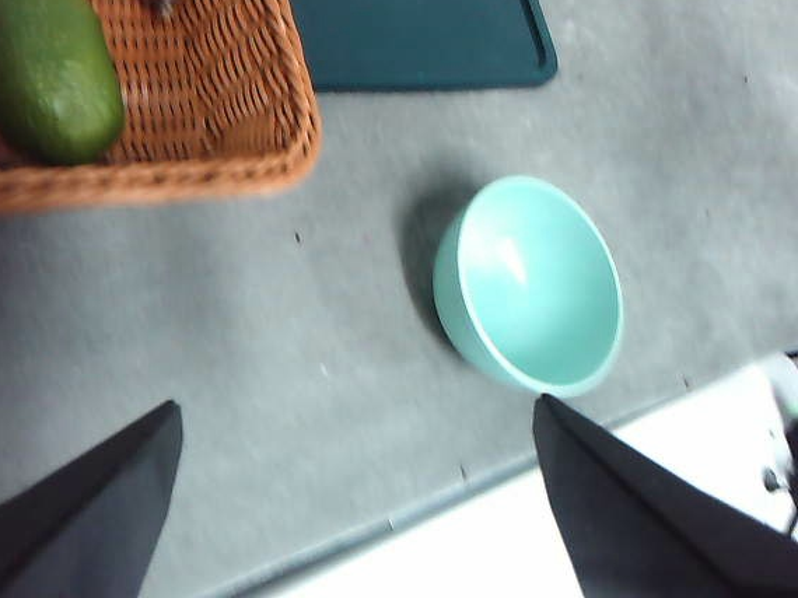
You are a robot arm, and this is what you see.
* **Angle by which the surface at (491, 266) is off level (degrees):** 0
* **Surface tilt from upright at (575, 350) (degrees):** 23
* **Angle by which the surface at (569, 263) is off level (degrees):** 65
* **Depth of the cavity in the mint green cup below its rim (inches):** 2.1
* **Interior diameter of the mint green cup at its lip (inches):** 4.5
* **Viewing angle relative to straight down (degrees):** 36
